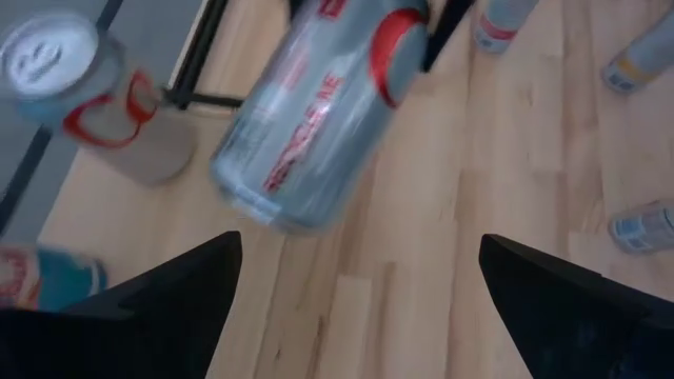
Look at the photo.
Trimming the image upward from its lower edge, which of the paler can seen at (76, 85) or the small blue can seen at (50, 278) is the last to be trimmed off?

the paler can

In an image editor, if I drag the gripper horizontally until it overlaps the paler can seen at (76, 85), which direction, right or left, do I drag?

left

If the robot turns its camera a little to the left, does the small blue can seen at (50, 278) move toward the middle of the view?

yes

